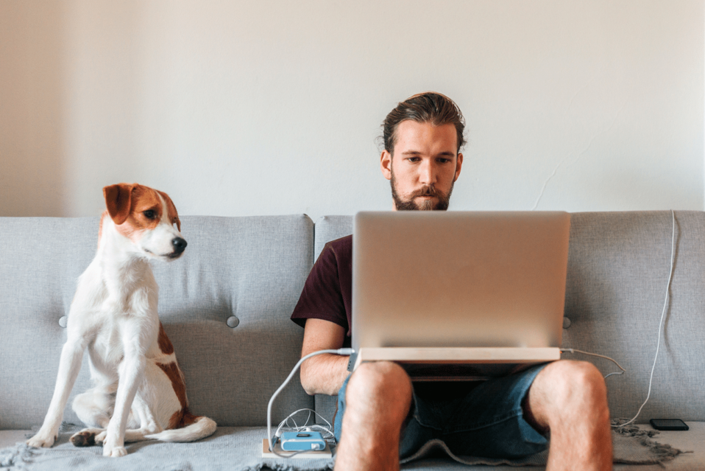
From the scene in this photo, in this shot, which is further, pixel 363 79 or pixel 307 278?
pixel 363 79

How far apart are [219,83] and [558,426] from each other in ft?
4.65

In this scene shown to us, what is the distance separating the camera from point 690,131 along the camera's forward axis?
1789 millimetres

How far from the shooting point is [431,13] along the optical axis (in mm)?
1811

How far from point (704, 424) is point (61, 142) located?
6.49ft

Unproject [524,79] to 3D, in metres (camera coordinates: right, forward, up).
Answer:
(0.57, 1.81, 0.51)

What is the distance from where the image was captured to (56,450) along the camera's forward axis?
1.13m

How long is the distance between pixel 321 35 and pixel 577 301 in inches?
44.7

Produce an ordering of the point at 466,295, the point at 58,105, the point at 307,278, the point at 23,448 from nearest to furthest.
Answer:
the point at 466,295, the point at 23,448, the point at 307,278, the point at 58,105

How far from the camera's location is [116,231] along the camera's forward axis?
47.2 inches

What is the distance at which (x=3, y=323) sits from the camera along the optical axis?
1413 mm

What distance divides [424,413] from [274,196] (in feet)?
3.04

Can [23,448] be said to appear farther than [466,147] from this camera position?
No

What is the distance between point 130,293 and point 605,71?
62.6 inches

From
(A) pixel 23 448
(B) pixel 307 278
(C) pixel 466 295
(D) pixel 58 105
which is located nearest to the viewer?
(C) pixel 466 295

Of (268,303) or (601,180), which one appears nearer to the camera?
(268,303)

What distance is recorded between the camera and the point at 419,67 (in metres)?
1.80

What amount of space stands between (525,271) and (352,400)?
37cm

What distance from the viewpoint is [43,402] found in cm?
137

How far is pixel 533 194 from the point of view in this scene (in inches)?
70.8

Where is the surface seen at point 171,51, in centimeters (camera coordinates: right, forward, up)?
(-59, 178, 59)

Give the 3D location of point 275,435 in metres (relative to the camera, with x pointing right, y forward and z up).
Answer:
(-0.17, 1.21, -0.44)

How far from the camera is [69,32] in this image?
177 cm
